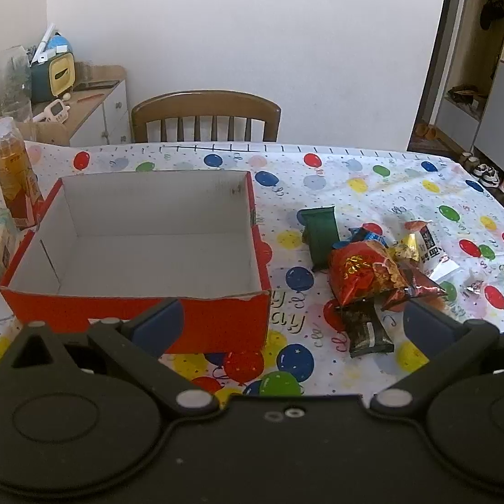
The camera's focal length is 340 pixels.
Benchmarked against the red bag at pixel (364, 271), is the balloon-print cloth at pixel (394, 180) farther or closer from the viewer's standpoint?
Farther
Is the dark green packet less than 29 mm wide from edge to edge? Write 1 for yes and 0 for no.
0
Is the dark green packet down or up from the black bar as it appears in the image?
Up
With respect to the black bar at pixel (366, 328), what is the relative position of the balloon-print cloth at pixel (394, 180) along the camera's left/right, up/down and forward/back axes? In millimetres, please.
126 mm to the right / 206 mm up / 330 mm forward
